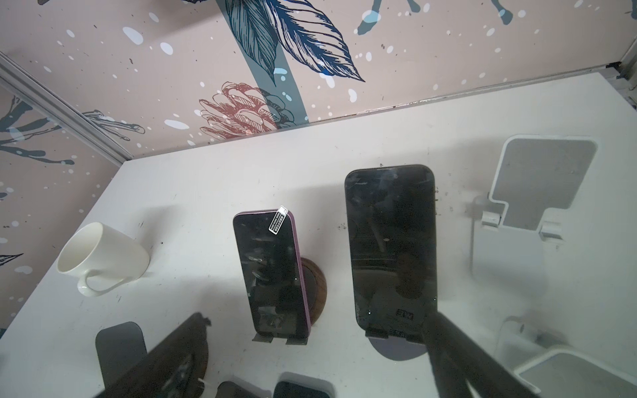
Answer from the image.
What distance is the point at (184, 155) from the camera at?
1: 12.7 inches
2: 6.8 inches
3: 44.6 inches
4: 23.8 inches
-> 4
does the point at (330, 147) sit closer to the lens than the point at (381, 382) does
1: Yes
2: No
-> 2
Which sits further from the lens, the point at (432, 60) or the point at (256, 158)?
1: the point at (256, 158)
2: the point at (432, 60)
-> 1
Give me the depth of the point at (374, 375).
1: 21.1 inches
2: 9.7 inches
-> 2
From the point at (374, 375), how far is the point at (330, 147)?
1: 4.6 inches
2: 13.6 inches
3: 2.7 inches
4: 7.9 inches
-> 2
